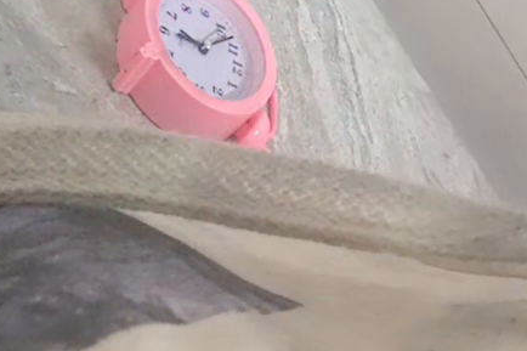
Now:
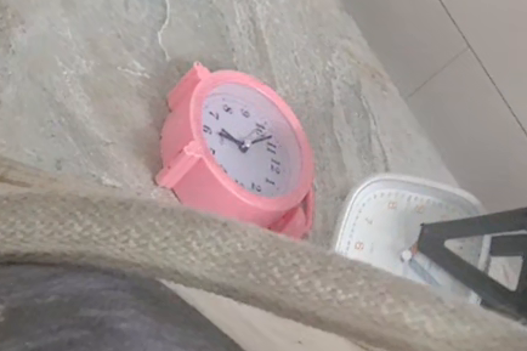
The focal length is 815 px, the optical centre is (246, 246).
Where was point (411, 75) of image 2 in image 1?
out of view
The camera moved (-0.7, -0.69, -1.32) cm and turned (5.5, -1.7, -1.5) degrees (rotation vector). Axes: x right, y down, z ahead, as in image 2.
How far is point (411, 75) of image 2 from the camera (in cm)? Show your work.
In image 1: out of view, so can't triangulate
Depth ≈ 79.4 cm
